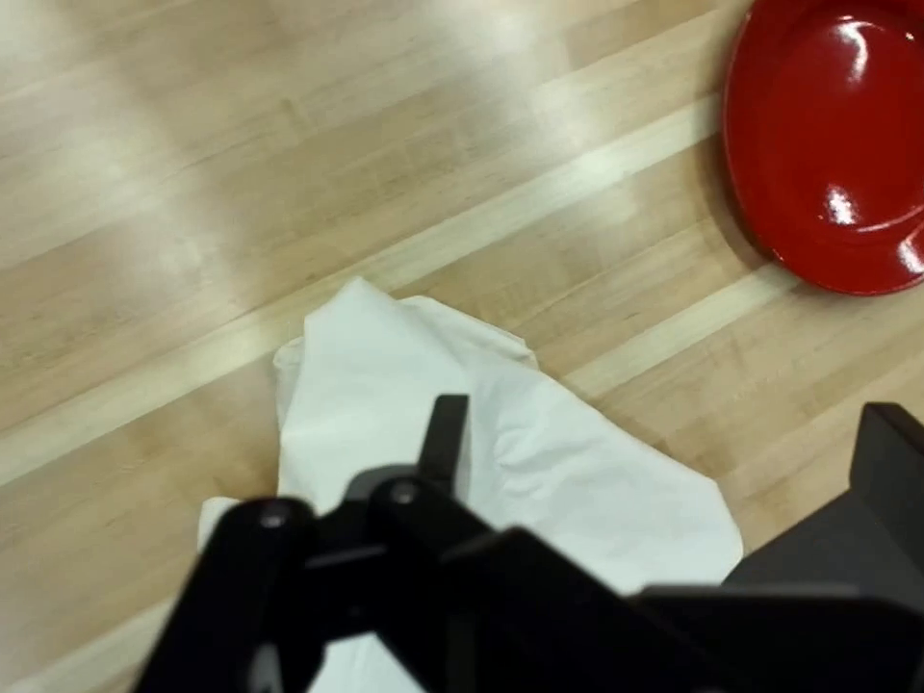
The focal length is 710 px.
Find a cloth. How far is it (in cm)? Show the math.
Position in the image: (583, 482)
Opposite edges: (278, 380), (720, 496)
Size in the image = sqrt((720 - 278)**2 + (496 - 380)**2) = 457 px
Physical size ~ 28.5 cm
Distance = focal length * physical size / size in the image = 710 * 28.5 / 457 = 44.3 cm
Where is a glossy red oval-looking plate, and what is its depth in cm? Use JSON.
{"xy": [859, 143], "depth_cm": 53.5}
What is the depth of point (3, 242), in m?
0.386
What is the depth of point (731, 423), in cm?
54.4
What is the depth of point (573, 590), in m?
0.085
